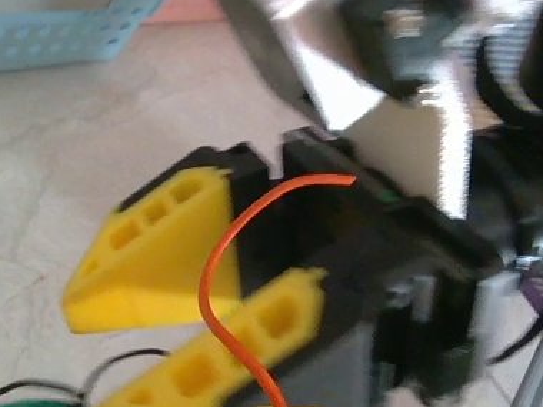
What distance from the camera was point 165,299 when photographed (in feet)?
0.582

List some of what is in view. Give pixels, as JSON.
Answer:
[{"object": "single red-orange wire", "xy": [205, 297]}]

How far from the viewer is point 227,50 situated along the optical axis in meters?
0.503

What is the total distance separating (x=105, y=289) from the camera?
16.5 cm

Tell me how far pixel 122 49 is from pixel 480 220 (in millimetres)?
326

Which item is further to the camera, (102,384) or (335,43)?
(102,384)

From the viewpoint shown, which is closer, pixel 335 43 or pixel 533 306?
pixel 335 43

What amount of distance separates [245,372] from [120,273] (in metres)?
0.060

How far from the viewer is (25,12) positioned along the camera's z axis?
0.908ft

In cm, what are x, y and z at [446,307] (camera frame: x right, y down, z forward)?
(4.2, 2.5, 13.4)

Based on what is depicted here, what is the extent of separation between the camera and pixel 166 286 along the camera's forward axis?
176 mm

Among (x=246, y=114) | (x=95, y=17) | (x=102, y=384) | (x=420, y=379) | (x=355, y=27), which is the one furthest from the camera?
(x=246, y=114)

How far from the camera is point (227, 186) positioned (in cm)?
17.1

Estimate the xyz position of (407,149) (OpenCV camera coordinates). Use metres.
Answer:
(0.036, -0.014, 0.147)

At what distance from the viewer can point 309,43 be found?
4.66 inches

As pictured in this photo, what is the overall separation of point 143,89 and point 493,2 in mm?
327

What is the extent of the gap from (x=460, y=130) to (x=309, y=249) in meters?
0.066

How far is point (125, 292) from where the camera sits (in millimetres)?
169
